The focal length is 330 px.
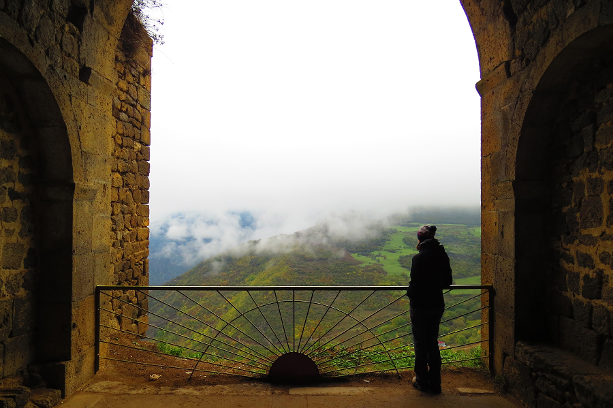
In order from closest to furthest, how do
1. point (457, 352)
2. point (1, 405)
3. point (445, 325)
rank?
point (1, 405)
point (457, 352)
point (445, 325)

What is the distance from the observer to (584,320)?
2.66m

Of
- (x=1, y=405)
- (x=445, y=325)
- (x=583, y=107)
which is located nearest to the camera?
(x=1, y=405)

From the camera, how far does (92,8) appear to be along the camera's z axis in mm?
3260

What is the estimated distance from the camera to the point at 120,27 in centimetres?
370

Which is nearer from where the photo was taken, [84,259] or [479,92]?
[84,259]

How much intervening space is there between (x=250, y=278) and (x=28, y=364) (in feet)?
47.2

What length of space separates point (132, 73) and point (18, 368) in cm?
385

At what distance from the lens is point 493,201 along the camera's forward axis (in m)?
3.51

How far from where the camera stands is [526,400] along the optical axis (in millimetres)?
2863

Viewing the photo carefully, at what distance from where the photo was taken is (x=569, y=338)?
9.28 ft

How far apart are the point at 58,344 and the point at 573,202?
473 cm

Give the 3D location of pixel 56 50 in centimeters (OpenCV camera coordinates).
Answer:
(-217, -134, 285)

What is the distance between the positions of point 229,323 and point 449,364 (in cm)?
250

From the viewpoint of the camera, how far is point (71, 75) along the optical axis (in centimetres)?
303

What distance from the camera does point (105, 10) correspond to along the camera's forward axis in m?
3.45

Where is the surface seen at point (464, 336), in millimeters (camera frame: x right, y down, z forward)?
(3708, 3110, 7680)

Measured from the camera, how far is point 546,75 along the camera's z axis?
8.99 feet

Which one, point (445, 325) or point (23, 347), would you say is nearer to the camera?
point (23, 347)

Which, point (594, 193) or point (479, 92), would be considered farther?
point (479, 92)

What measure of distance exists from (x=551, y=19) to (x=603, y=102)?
79 cm

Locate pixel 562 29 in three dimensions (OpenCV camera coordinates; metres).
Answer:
(1.97, -1.34, 2.52)

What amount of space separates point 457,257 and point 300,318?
5848mm
